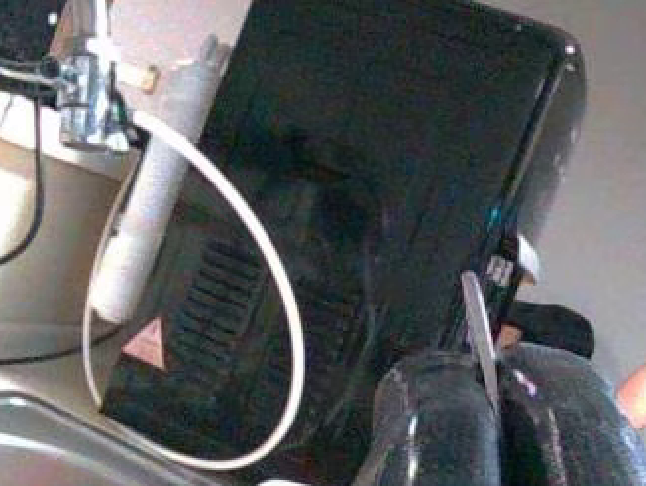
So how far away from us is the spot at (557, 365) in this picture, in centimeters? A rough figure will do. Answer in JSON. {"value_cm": 8}
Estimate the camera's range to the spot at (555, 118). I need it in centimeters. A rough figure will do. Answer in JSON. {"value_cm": 62}
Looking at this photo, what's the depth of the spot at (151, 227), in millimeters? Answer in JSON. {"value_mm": 703}
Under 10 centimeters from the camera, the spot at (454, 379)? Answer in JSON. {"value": true}
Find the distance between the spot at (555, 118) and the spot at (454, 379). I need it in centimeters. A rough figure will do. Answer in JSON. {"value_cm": 58}
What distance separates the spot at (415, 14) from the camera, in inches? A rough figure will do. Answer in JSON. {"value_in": 25}
